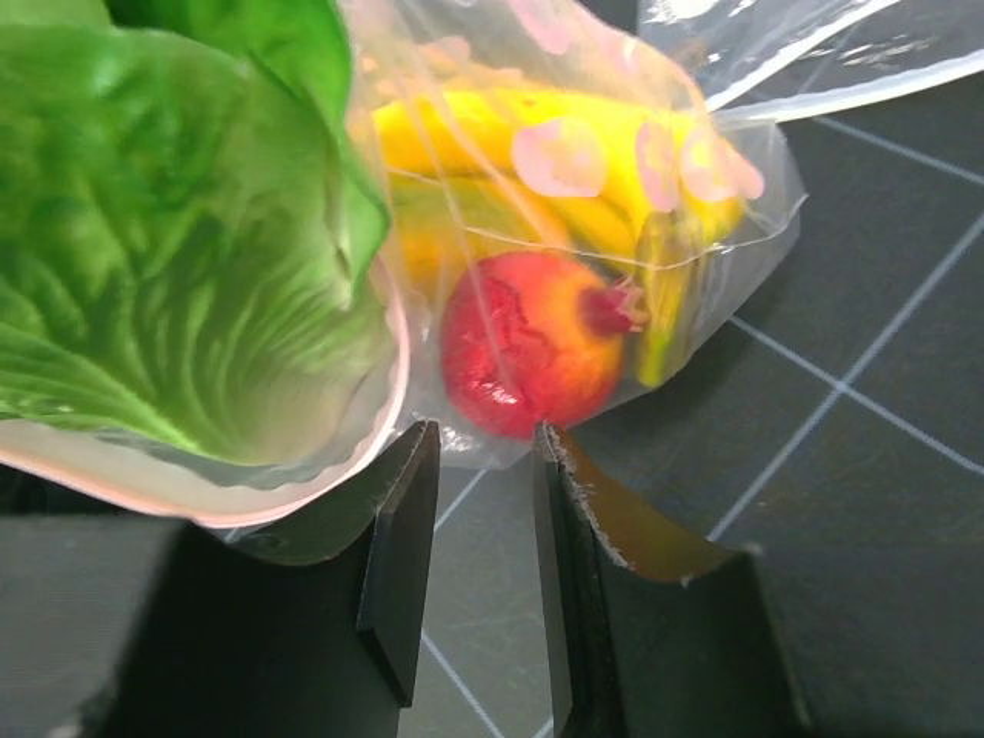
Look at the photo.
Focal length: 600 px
Robot, how far forward along the tool axis is the red fruit from your fingertips? [millimetres]

45 mm.

Right or left: which way to slide the gripper toward the lettuce at (192, 216)?

Left.

How far is the red fruit laterally from where the fingertips are? [millimetres]

15 mm right.

